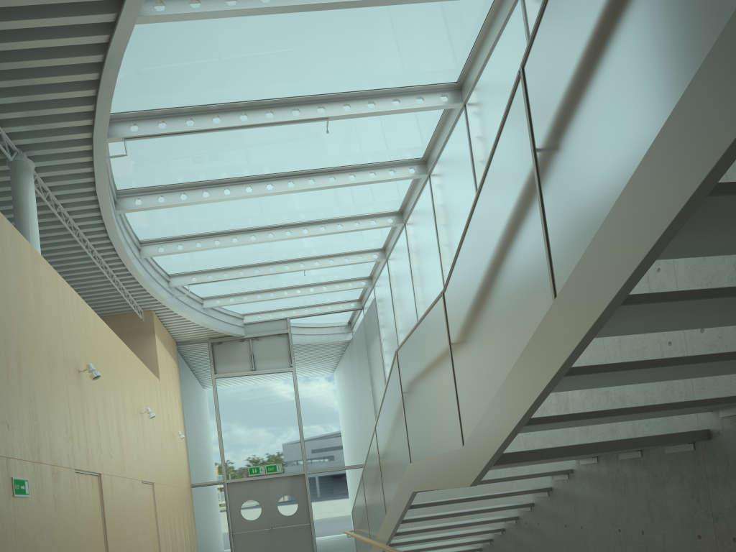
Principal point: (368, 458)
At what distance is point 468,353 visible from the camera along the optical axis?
3.54 m

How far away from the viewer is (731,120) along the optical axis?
1.46m

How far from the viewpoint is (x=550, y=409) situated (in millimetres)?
5975

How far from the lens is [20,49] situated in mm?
4968

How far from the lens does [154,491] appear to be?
10184 millimetres

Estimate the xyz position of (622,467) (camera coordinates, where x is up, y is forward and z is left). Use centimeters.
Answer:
(-7, 486, -202)

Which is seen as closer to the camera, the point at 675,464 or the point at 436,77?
the point at 675,464

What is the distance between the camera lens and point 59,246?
27.8 feet

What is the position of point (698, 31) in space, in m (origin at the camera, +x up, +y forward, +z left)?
(1.09, 1.55, -0.84)

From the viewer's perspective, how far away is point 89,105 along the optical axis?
5.68m

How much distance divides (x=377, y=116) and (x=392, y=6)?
1812mm

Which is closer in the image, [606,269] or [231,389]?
[606,269]

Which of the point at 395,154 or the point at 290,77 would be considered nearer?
the point at 290,77

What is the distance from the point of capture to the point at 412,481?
206 inches

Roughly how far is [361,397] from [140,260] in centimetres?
687

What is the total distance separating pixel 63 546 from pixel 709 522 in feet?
17.4

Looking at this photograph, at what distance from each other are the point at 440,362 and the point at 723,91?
2676 mm

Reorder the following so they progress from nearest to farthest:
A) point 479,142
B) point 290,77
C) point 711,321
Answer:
1. point 711,321
2. point 290,77
3. point 479,142

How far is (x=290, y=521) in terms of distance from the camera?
15152mm

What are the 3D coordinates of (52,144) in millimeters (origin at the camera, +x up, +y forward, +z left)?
(3208, 6224, 3220)

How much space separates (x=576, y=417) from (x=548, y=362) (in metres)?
0.75

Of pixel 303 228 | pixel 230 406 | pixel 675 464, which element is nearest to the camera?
pixel 675 464

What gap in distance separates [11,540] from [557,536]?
4828mm
